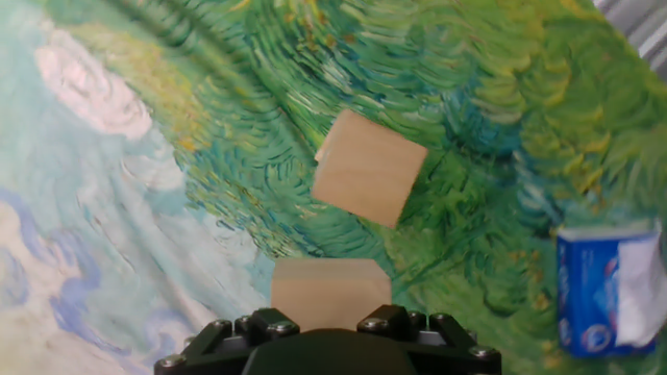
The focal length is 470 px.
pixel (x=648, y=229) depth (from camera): 21.9 in
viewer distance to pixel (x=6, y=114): 20.6 in
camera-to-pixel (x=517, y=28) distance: 20.8 in
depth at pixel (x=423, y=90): 21.0 in
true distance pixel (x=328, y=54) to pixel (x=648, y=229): 16.8 in
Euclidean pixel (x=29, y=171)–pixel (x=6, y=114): 2.7 in
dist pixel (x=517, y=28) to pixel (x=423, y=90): 4.8 in
